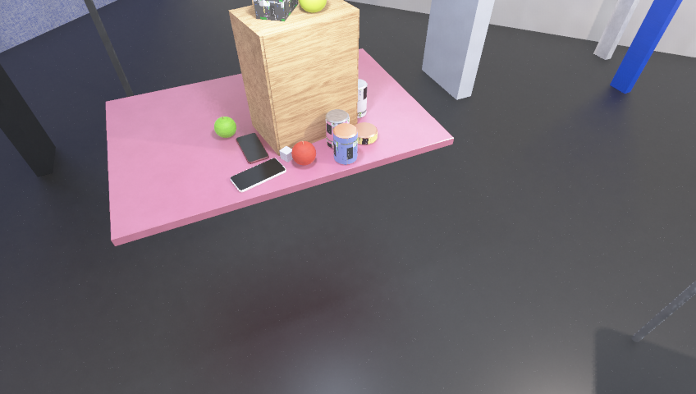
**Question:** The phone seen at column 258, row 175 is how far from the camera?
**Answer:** 1.21 meters

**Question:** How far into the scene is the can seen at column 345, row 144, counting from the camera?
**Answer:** 1.19 meters

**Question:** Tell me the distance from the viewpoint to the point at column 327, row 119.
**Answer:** 1.24 meters

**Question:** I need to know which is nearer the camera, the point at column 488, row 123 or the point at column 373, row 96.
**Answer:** The point at column 373, row 96

